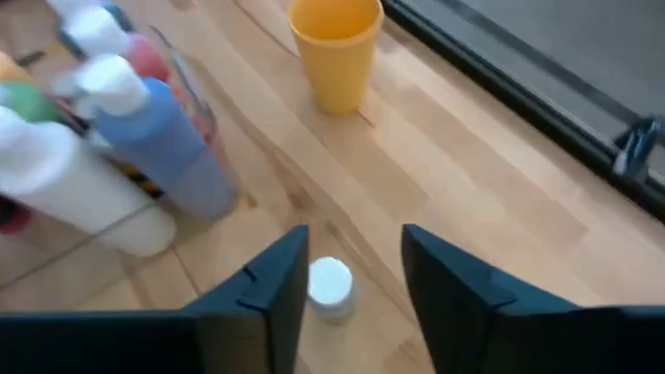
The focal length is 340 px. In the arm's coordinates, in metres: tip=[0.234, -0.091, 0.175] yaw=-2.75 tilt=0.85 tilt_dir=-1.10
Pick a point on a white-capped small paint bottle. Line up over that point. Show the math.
White-capped small paint bottle: at (331, 286)
Spot straight below the gripper: (366, 315)
Error right in the image ≈ -0.019 m
Error up in the image ≈ 0.004 m
Image right, in the arm's axes = (cos(yaw), sin(yaw)) = (cos(-2.75), sin(-2.75)) = (-0.924, -0.382)
Image up, in the arm's axes = (-sin(yaw), cos(yaw)) = (0.382, -0.924)
Move = error right × image right + error up × image up = -0.019 × (-0.924, -0.382) + 0.004 × (0.382, -0.924) = (0.019, 0.004) m
Goal = tip + move = (0.234, -0.091) + (0.019, 0.004) = (0.253, -0.087) m
Distance to move = √(0.019² + 0.004²) = 0.019 m
Lined up before the move (within 0.02 m)? 0.019 < 0.02, so yes
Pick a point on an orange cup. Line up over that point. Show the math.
Orange cup: at (335, 51)
Spot straight below the gripper: (366, 315)
Error right in the image ≈ -0.016 m
Error up in the image ≈ 0.191 m
Image right, in the arm's axes = (cos(yaw), sin(yaw)) = (cos(-2.75), sin(-2.75)) = (-0.924, -0.382)
Image up, in the arm's axes = (-sin(yaw), cos(yaw)) = (0.382, -0.924)
Move = error right × image right + error up × image up = -0.016 × (-0.924, -0.382) + 0.191 × (0.382, -0.924) = (0.088, -0.170) m
Goal = tip + move = (0.234, -0.091) + (0.088, -0.170) = (0.322, -0.261) m
Distance to move = √(0.088² + (-0.170)²) = 0.191 m
Lined up before the move (within 0.02 m)? 0.191 ≥ 0.02, so no
